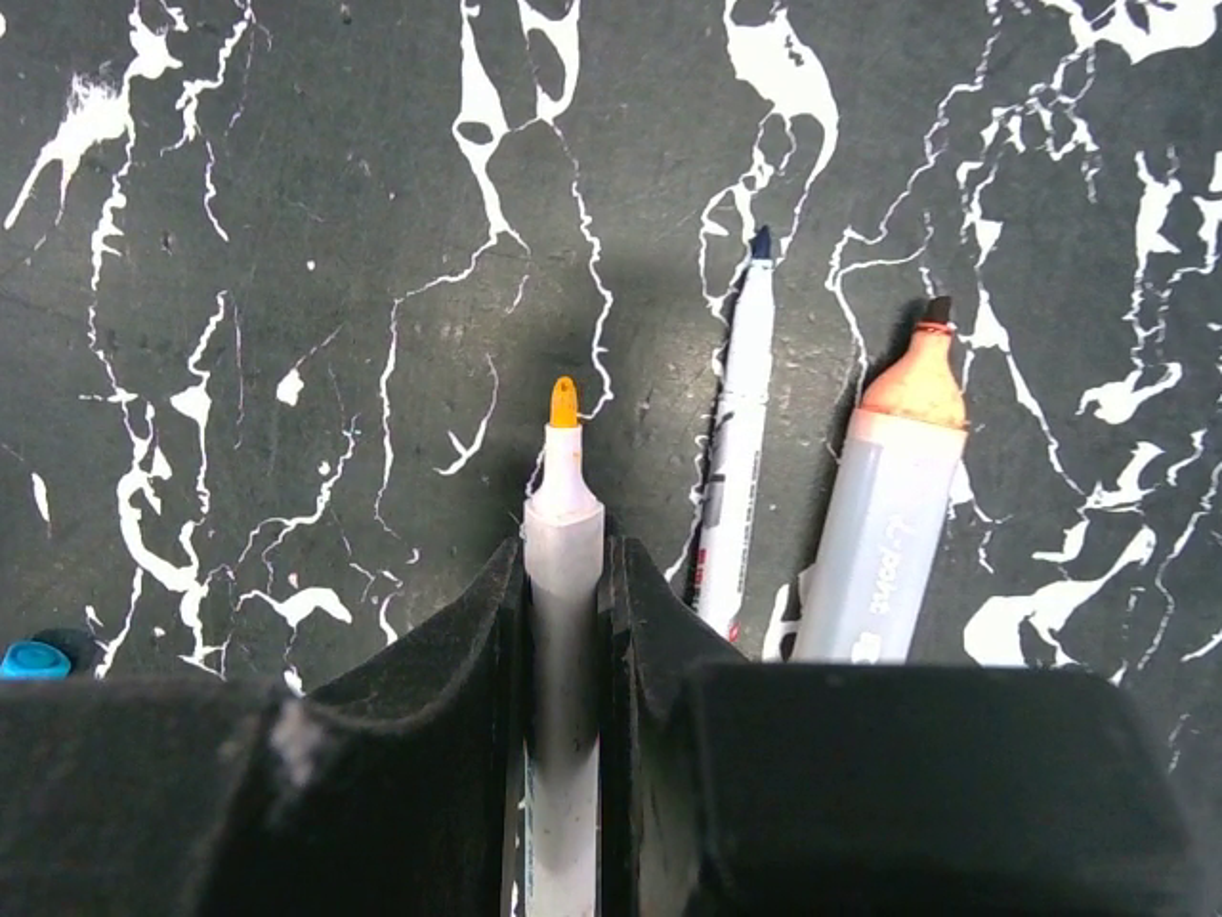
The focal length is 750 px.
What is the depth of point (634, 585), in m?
0.111
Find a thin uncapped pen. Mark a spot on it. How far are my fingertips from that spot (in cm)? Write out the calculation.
Where the fingertips would meet: pixel (571, 550), depth ≈ 14.9 cm
Thin uncapped pen: pixel (741, 430), depth ≈ 15.4 cm
Forward = object depth - fingertip depth = 15.4 - 14.9 = 0.5 cm
Right of the fingertips ≈ 3.5 cm
Down from the fingertips ≈ -2.4 cm
Distance = √(forward² + right² + down²) = √(0.5² + 3.5² + (-2.4)²) = 4.3 cm
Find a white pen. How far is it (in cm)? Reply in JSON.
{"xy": [564, 516], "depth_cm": 12.4}
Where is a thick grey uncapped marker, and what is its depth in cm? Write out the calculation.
Pixel: (883, 507)
Edge pixels: (839, 471), (949, 502)
Size in pixels = √((949 - 839)² + (502 - 471)²) = 114 px
Physical size ≈ 2.3 cm
Distance = focal length · physical size / size in pixels = 750 · 2.3 / 114 = 15.1 cm
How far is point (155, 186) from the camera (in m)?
0.152
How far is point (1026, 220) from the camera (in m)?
0.159
